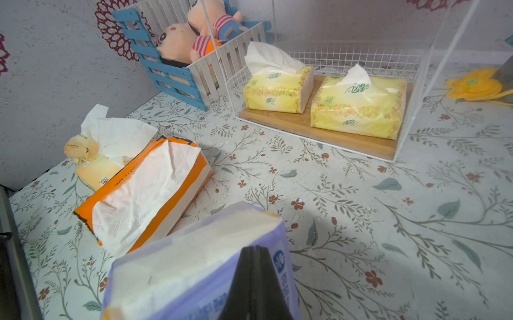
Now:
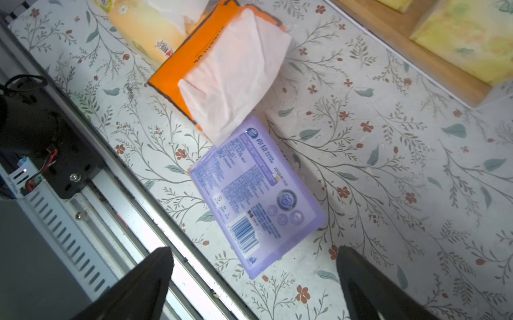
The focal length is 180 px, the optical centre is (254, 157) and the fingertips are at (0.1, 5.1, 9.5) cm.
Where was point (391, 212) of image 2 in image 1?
[355, 309]
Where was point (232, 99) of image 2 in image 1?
[140, 208]
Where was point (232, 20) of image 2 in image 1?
[154, 149]
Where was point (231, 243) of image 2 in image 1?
out of view
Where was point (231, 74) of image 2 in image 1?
[144, 186]
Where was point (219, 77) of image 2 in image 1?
[133, 191]
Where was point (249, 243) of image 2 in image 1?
out of view
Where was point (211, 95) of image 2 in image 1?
[120, 209]
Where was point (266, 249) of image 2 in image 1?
out of view
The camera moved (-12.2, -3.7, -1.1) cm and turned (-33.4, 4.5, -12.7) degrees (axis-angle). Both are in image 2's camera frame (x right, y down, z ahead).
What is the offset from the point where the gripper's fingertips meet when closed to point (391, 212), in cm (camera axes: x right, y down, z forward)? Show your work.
Match in image 1: (355, 309)
Lens distortion: small
With the camera's turn undone = (355, 309) rotated by (33.4, -4.5, 12.7) degrees = (299, 188)
Disparity in x = 299 - 391 = -92 px
Pixels from centre = 299 - 254 = 45 px
Depth = (focal length * move right - pixels from centre * move ahead) / disparity = (180 * (-12.2) - 45 * (-1.1)) / (-92) = (-2196 - (-49.5)) / (-92) = -2146.5 / (-92) = 23.3 cm
Right of the camera ≈ 17.8 cm
Down from the camera ≈ 6.8 cm
Offset = (right, down, depth) - fingertips = (17.8, 6.8, 23.3) - (0.1, 5.1, 9.5) = (17.7, 1.7, 13.8) cm
Between the fingers? no
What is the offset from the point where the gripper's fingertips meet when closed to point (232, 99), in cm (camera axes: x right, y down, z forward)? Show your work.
Match in image 1: (140, 208)
Lens distortion: small
With the camera's turn undone = (140, 208) rotated by (33.4, -4.5, 12.7) degrees = (115, 69)
Disparity in x = 115 - 232 = -117 px
Pixels from centre = 115 - 254 = -139 px
Depth = (focal length * move right - pixels from centre * move ahead) / disparity = (180 * (-12.2) - (-139) * (-1.1)) / (-117) = (-2196 - 152.9) / (-117) = -2348.9 / (-117) = 20.1 cm
Right of the camera ≈ -2.4 cm
Down from the camera ≈ -6.0 cm
Offset = (right, down, depth) - fingertips = (-2.4, -6.0, 20.1) - (0.1, 5.1, 9.5) = (-2.5, -11.1, 10.6) cm
Between the fingers? no
